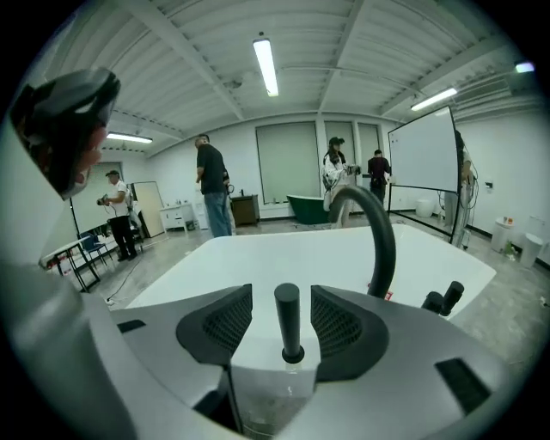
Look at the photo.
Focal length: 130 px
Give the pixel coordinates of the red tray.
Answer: I can't spot any red tray.
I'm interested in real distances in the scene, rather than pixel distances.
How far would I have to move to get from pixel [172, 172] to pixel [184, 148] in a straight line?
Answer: 1.08 meters
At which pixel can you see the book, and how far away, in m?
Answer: I don't see a book.
